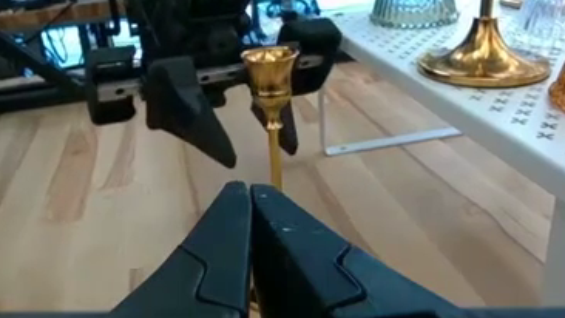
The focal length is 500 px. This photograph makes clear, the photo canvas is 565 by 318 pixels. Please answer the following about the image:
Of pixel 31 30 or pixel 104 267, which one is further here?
pixel 31 30

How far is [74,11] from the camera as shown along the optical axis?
1.604 meters

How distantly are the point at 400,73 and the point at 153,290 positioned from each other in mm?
270

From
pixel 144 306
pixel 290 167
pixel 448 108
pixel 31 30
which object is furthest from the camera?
pixel 31 30

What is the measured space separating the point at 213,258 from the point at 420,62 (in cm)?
26.3

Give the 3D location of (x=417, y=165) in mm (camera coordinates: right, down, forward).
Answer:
(122, 5, 485)

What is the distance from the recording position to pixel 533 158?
210mm

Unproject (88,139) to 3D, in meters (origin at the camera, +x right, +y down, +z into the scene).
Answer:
(-0.236, -0.023, 0.585)

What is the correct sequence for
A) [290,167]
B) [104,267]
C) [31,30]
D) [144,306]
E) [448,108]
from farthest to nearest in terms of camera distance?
[31,30], [290,167], [104,267], [448,108], [144,306]

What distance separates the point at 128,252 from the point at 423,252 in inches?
8.51

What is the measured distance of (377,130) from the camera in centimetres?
56.2

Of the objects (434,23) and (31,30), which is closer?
(434,23)

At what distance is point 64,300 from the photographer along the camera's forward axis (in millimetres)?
335

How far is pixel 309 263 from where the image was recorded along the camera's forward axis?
2.87 inches

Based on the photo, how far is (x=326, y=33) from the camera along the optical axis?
357mm

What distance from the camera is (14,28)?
1.536 meters

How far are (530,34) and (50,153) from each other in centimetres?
48.4

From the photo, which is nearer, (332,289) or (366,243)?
(332,289)

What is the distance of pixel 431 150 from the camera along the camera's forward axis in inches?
20.06

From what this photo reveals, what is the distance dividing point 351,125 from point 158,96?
0.996 ft

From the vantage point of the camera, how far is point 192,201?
44.6 cm

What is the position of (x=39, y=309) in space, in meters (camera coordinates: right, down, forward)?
(-0.165, 0.103, 0.327)

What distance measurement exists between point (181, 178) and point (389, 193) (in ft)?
0.633
